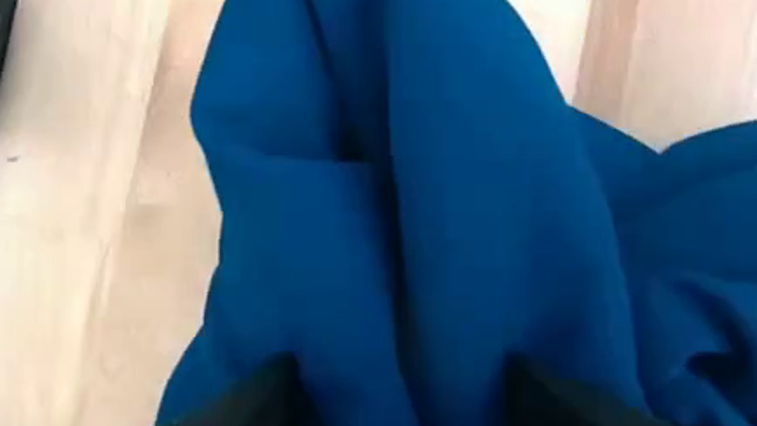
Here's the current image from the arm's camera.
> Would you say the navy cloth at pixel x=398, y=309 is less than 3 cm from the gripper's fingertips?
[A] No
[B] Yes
[B]
